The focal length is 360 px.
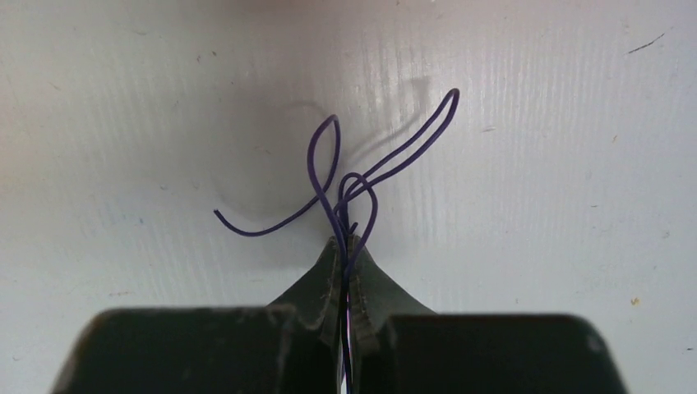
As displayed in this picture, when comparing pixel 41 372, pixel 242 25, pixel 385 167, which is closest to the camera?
pixel 242 25

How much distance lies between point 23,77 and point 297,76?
0.309 feet

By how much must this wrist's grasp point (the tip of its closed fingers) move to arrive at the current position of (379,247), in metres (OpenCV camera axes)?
(0.015, 0.003, 0.009)

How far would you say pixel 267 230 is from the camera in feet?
0.49

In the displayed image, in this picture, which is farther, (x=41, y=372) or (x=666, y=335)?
(x=666, y=335)

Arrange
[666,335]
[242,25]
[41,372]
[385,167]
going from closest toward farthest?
[242,25], [385,167], [41,372], [666,335]

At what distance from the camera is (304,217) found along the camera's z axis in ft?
0.49

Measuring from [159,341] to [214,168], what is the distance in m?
0.12

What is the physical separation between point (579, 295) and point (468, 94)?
12.1 cm

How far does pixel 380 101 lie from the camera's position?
136mm

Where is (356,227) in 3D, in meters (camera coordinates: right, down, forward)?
(0.003, 0.012, 0.153)

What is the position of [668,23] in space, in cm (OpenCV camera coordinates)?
(12.3, -6.8, 13.6)

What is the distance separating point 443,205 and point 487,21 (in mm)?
73

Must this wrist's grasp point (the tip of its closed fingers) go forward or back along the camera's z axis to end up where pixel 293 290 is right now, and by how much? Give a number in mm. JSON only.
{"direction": "back", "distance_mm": 61}

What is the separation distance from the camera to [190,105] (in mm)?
130

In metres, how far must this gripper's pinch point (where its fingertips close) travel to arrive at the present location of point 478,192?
0.06

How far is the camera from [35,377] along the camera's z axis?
0.17 meters

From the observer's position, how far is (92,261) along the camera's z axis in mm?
149

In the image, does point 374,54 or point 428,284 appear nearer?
point 374,54

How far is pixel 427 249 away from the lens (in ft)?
0.53

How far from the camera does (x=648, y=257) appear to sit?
0.17 m

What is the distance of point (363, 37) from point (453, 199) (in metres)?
0.07

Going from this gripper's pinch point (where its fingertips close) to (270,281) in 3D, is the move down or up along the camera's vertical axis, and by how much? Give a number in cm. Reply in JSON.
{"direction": "down", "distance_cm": 1.9}

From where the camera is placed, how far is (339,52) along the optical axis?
12.9cm

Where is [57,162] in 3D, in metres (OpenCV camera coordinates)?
(-0.111, -0.015, 0.133)

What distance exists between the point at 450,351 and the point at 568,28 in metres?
0.15
